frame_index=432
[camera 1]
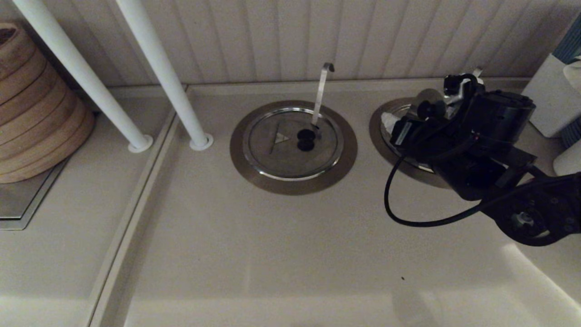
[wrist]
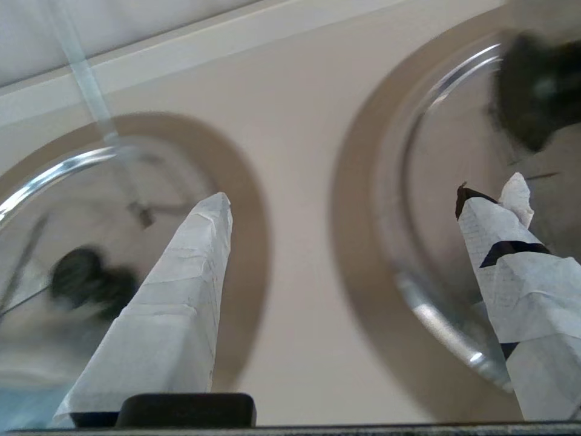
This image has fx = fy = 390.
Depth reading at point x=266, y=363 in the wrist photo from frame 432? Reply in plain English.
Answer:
From the lens, point x=266, y=363 in the wrist photo from frame 432 is about 21.3 centimetres away.
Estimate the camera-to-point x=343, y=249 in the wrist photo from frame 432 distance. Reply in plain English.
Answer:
The distance from the camera to point x=343, y=249 in the wrist photo from frame 432 is 23.1 centimetres.
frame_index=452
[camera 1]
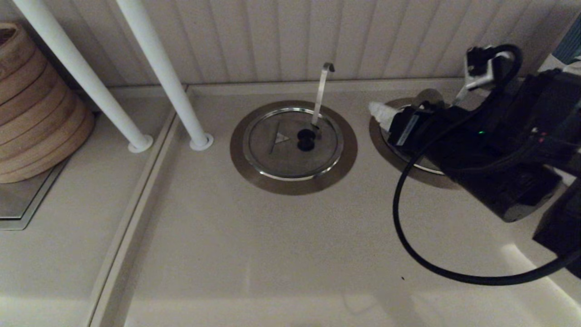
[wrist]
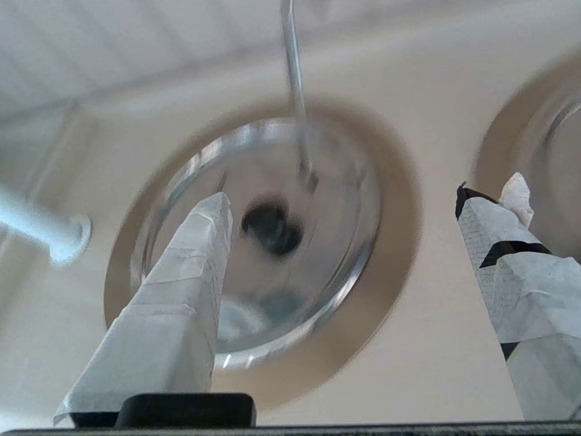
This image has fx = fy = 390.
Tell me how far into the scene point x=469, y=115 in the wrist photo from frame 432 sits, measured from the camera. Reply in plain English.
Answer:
Seen from the camera, point x=469, y=115 in the wrist photo from frame 432 lies at a depth of 24.4 centimetres.
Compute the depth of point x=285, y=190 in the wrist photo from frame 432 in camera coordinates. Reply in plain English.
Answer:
Seen from the camera, point x=285, y=190 in the wrist photo from frame 432 lies at a depth of 26.4 centimetres.
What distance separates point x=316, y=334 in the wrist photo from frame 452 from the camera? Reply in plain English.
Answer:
From where the picture was taken, point x=316, y=334 in the wrist photo from frame 452 is about 28.3 centimetres away.
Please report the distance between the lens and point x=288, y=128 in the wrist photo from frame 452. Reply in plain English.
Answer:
Relative to the camera, point x=288, y=128 in the wrist photo from frame 452 sits at a depth of 39.8 centimetres.
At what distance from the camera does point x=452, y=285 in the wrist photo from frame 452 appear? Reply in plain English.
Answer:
Along the camera's viewing axis, point x=452, y=285 in the wrist photo from frame 452 is 26.2 centimetres out.
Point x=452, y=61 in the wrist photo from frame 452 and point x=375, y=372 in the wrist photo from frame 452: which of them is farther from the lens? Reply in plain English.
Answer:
Comparing point x=375, y=372 in the wrist photo from frame 452 and point x=452, y=61 in the wrist photo from frame 452, the more distant object is point x=452, y=61 in the wrist photo from frame 452.
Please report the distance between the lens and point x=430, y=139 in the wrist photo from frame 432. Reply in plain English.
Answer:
The range from the camera to point x=430, y=139 in the wrist photo from frame 432 is 24.6 centimetres.
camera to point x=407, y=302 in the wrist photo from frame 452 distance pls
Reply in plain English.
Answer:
Point x=407, y=302 in the wrist photo from frame 452 is at a depth of 27.0 centimetres.
